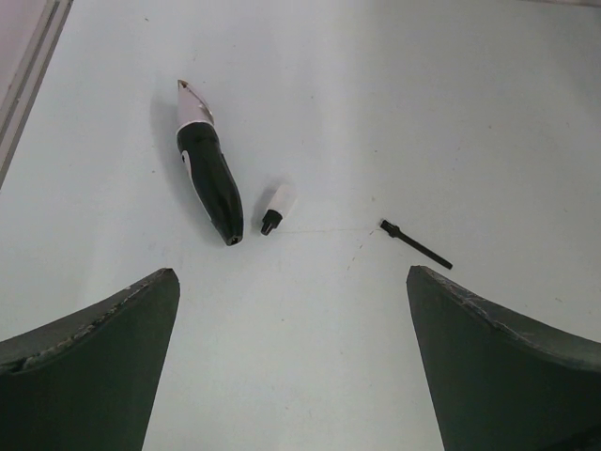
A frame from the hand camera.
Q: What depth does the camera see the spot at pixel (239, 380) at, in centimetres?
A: 33.5
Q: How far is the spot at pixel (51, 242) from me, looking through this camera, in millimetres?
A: 369
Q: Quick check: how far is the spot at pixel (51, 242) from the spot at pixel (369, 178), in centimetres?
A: 31.9
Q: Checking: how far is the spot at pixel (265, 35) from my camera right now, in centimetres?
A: 51.5
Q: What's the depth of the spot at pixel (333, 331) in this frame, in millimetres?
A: 361
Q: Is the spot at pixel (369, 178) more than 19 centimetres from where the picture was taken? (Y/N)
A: Y
